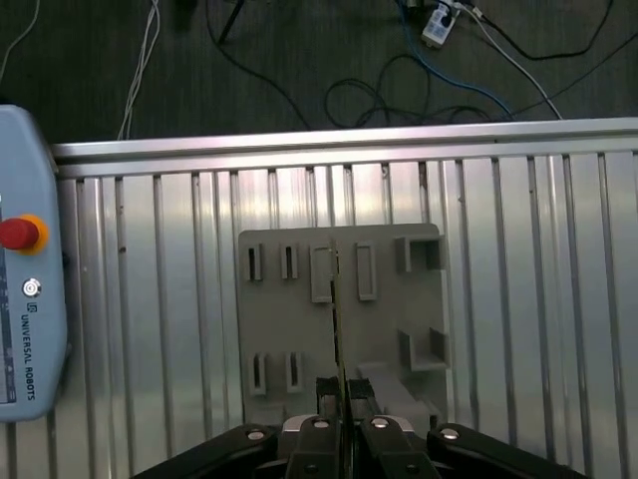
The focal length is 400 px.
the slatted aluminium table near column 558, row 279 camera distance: 42.2 cm.
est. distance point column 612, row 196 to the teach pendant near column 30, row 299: 60.0 cm.
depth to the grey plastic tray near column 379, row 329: 40.4 cm.
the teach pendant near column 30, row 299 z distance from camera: 36.2 cm.
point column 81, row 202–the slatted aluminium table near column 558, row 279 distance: 51.4 cm.
